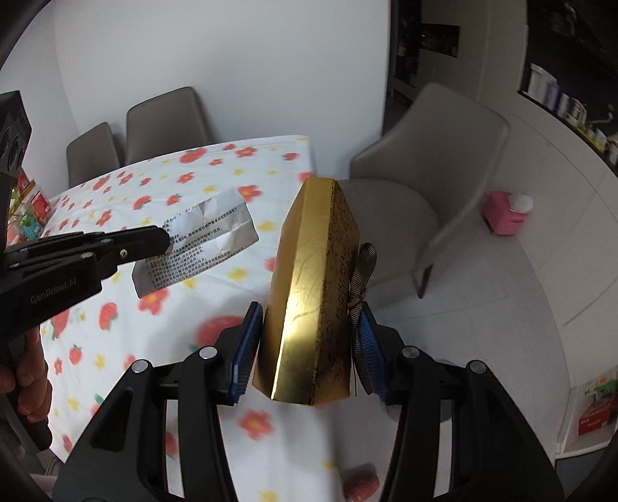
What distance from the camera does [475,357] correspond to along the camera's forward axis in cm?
82.1

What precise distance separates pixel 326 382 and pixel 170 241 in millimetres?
131

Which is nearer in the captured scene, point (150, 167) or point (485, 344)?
point (150, 167)

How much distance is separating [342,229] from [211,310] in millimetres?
226

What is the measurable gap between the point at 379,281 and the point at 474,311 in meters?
0.75

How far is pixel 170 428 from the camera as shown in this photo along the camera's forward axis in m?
0.17

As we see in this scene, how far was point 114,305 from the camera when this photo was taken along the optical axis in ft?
0.88

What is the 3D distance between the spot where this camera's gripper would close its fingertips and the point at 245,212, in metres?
0.09

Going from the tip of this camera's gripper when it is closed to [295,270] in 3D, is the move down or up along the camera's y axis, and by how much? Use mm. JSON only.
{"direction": "up", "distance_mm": 28}

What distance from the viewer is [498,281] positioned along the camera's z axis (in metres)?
1.06

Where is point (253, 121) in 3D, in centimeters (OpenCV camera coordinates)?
(-26.3, -59.3, 98.5)

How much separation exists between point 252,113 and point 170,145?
1.341 feet

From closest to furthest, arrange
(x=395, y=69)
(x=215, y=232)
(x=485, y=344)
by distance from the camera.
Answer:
1. (x=215, y=232)
2. (x=485, y=344)
3. (x=395, y=69)

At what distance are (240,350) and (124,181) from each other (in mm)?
693

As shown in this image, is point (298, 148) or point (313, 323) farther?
point (298, 148)

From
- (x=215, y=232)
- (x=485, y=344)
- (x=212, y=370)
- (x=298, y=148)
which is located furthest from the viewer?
(x=485, y=344)

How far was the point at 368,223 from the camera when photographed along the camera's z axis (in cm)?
76.2

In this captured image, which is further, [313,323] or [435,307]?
[435,307]

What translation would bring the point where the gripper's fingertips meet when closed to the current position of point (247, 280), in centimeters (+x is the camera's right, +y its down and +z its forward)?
(-8.0, 0.5, 16.5)

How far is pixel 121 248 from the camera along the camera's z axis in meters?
0.10

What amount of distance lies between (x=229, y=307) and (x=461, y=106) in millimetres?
842

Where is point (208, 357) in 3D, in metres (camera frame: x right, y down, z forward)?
(-0.035, 0.038, 0.071)

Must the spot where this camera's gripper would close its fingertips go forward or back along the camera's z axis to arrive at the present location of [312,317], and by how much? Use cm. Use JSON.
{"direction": "back", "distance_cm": 4.7}

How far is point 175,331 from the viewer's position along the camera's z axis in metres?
0.25

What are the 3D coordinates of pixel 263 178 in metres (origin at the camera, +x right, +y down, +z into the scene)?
(-0.088, -0.131, 0.435)

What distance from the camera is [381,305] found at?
1.05 m

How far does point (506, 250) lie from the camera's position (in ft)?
3.91
